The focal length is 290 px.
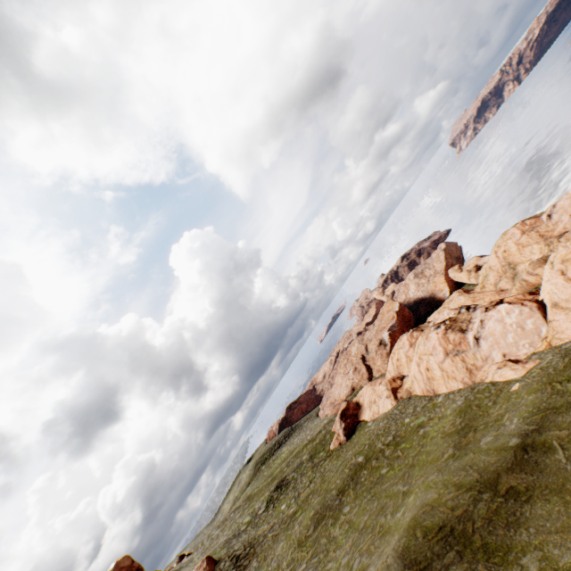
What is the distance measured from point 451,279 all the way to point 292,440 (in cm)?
5976

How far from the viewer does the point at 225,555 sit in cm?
3488

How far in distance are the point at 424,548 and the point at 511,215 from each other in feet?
286

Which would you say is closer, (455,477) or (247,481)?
(455,477)

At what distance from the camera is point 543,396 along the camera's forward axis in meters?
18.8

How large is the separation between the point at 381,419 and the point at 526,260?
32893 mm

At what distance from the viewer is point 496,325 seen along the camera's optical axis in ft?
93.6

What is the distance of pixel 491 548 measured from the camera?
39.0 feet

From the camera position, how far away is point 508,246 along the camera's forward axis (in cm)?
4772

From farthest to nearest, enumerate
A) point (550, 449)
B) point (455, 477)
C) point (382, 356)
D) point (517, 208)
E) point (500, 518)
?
point (517, 208) → point (382, 356) → point (455, 477) → point (550, 449) → point (500, 518)

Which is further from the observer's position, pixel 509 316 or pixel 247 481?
pixel 247 481

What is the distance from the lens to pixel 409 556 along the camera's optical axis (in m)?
13.5

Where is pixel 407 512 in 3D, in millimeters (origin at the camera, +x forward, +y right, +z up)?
(17703, 7551, -14080)

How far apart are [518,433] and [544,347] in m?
12.0

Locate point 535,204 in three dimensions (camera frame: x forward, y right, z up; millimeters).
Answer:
(67312, 59004, 19037)

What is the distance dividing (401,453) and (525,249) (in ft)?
125

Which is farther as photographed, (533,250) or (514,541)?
(533,250)

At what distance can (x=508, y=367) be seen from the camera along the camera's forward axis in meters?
26.2

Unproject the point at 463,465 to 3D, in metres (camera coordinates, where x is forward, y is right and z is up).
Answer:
(17.59, 10.97, -11.08)

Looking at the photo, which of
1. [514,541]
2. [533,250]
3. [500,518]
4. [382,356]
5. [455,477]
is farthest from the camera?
[382,356]

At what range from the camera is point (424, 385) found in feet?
119

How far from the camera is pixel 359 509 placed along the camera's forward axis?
25.2 m

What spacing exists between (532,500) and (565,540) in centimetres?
244
